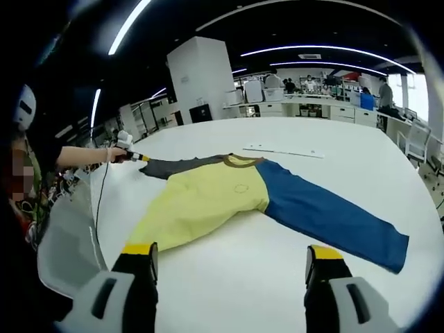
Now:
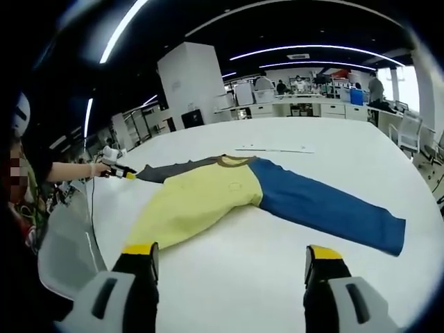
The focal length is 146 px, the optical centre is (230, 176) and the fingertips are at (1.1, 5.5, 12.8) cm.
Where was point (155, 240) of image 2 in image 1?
[154, 240]
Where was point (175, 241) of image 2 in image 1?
[178, 242]
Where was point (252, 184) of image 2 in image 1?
[259, 188]
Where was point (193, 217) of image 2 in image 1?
[196, 219]
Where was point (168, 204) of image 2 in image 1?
[171, 203]
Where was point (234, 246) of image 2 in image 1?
[237, 253]
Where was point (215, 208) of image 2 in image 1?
[219, 211]
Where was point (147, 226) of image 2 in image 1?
[149, 225]
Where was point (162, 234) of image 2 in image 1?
[165, 234]
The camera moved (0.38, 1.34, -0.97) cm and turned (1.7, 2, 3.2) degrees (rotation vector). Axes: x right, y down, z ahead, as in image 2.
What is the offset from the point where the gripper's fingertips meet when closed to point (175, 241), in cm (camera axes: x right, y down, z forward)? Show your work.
Match in image 1: (178, 242)
Lens distortion: too large to triangulate
Depth by eye ≈ 22.2 cm
Right of the camera ≈ -9.3 cm
Down from the camera ≈ 11.1 cm
Offset = (right, down, depth) - fingertips = (-9.3, 11.1, 22.2) - (1.1, 5.5, 12.8) = (-10.4, 5.6, 9.4) cm
Would the fingertips close on that exact spot? no
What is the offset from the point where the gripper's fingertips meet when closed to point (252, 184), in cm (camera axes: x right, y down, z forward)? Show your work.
Match in image 1: (259, 188)
Lens distortion: small
Without the rotation = (259, 188) rotated by (-1.7, -2, -3.2) degrees = (255, 191)
Shift in y = 191 - 184 = 7 px, too small to triangulate
Depth by eye ≈ 33.2 cm
Right of the camera ≈ 5.2 cm
Down from the camera ≈ 1.9 cm
Offset = (right, down, depth) - fingertips = (5.2, 1.9, 33.2) - (1.1, 5.5, 12.8) = (4.1, -3.6, 20.4) cm
Would the fingertips close on that exact spot? no
